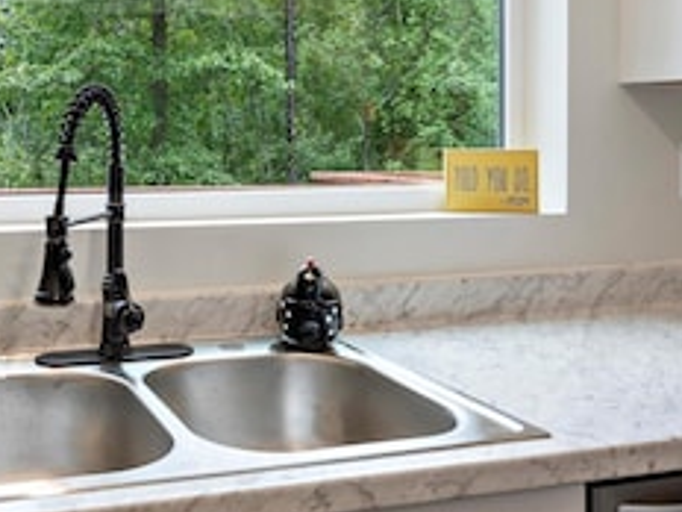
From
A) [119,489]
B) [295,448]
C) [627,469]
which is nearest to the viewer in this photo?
[119,489]

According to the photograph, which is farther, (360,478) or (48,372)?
(48,372)

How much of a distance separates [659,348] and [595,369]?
0.22 m

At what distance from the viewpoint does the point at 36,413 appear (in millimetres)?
1347

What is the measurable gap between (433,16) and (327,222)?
575 millimetres

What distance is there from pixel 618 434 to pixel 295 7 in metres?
1.01

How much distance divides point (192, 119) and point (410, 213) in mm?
511

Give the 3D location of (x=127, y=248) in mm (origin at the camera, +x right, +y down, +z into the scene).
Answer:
(-379, -12, 1538)

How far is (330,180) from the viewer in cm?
190

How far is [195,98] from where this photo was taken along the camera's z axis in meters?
1.73

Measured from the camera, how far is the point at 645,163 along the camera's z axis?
2.05m

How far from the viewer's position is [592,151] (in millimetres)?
1984

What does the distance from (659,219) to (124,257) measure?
1.18 m

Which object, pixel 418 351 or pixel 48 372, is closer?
pixel 48 372

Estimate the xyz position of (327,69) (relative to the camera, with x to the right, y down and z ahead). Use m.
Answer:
(-0.03, -0.39, 1.86)

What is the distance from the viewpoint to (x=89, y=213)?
1.58 metres

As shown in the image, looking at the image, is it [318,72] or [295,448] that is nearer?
[295,448]

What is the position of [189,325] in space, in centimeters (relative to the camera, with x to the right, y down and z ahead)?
(-27, 12, 158)

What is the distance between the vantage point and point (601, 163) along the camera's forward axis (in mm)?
1997

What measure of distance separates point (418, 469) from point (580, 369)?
0.55 meters

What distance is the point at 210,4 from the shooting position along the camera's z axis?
1.71m

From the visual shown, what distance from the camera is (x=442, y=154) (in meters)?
2.00

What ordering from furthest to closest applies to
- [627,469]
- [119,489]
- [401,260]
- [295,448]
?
[401,260] → [295,448] → [627,469] → [119,489]
